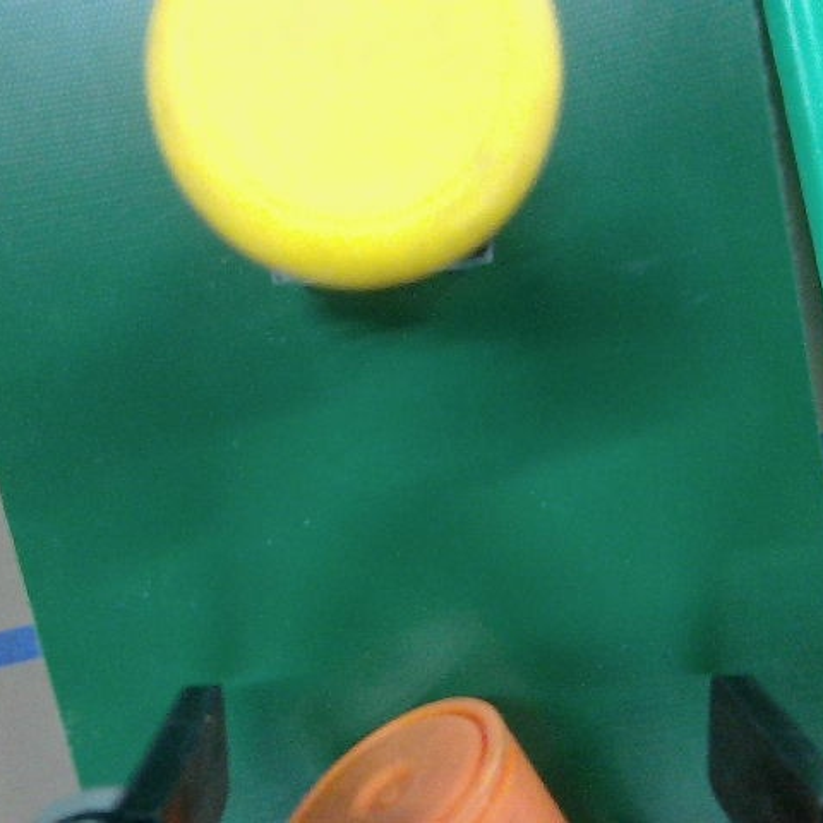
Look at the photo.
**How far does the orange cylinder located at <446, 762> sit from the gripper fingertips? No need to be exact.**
3 cm

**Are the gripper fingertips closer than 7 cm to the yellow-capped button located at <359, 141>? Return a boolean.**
false

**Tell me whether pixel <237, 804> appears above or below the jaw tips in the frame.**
below

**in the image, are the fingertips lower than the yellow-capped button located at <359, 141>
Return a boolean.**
true

